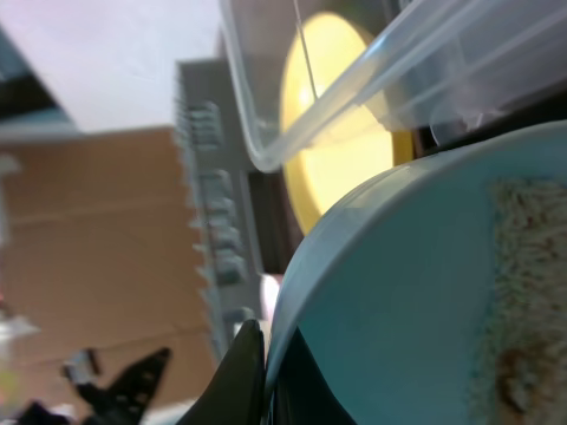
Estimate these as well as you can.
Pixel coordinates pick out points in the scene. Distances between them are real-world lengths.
The distance separating point [37, 73] and point [173, 327] is roughly 730 mm.
The camera is separated from point [95, 347] by 1041 mm.
distance from point [96, 121] to point [24, 351] is roughly 652 mm
The distance from the camera to point [24, 351] is 996 mm.
The range from the camera to point [96, 121] is 986 mm.
Measured from the camera, the closer of point [27, 305] and point [37, 73] is point [37, 73].
The depth of point [173, 327] is 1095 mm.
